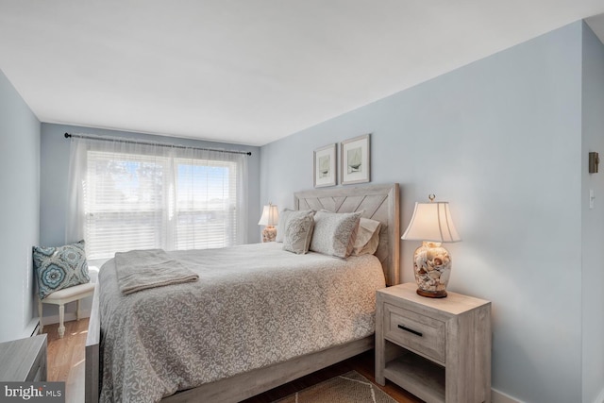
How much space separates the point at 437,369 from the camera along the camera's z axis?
2211mm

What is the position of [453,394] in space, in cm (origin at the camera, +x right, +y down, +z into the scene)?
(89, 113, 173)

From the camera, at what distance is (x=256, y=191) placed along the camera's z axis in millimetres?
5125

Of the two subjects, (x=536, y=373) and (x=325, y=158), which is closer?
(x=536, y=373)

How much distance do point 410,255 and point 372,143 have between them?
1.16 meters

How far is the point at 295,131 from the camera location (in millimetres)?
4188

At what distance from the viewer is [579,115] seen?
167cm

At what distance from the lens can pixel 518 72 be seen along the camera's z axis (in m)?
1.92

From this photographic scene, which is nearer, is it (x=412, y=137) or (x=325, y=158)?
(x=412, y=137)

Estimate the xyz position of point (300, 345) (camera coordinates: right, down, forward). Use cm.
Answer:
(-1, 97, 198)

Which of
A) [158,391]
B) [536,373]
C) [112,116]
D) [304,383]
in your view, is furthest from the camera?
[112,116]

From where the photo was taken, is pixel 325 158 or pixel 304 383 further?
pixel 325 158

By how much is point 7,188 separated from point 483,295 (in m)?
3.72

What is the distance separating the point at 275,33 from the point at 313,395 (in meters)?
2.43

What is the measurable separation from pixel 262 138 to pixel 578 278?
12.7 feet

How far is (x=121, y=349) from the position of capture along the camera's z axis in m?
1.46

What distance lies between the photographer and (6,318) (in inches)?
92.0

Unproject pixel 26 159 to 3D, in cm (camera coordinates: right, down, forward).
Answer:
(-275, -41, 294)

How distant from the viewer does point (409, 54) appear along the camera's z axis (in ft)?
6.67

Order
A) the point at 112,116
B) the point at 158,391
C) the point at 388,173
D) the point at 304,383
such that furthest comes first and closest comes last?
the point at 112,116 > the point at 388,173 > the point at 304,383 > the point at 158,391

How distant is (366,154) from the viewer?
9.88ft

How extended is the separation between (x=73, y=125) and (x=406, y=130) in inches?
158

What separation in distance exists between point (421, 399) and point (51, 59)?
3475mm
